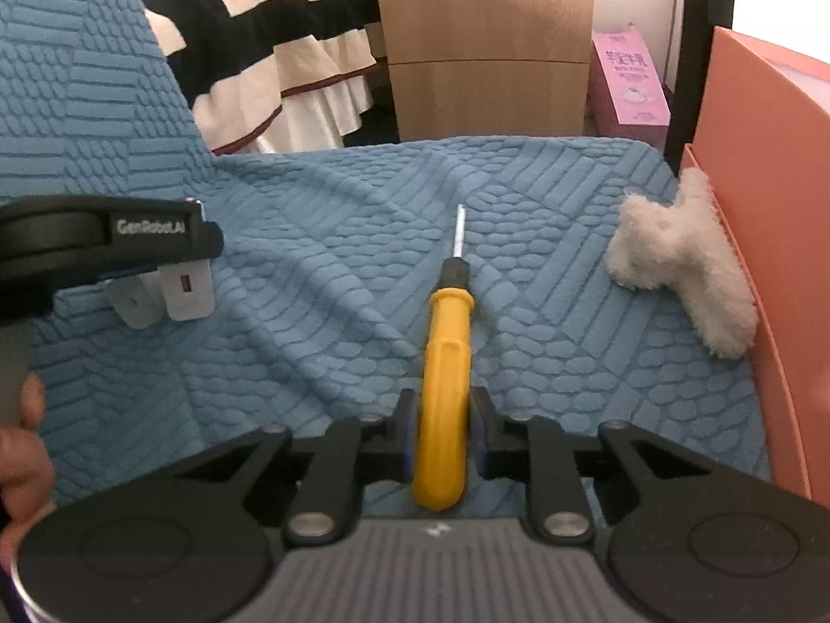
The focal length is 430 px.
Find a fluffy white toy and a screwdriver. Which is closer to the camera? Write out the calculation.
Fluffy white toy: pixel (683, 270), depth ≈ 18.4 cm
Screwdriver: pixel (448, 366), depth ≈ 14.5 cm
Depths: 14.5 < 18.4
Closer: screwdriver
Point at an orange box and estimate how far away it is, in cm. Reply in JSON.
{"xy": [785, 226], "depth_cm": 14.2}
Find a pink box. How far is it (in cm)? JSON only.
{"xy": [633, 79], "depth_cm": 94.4}
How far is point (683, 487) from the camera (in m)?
0.06
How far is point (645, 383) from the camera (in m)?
0.17
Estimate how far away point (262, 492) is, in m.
0.07
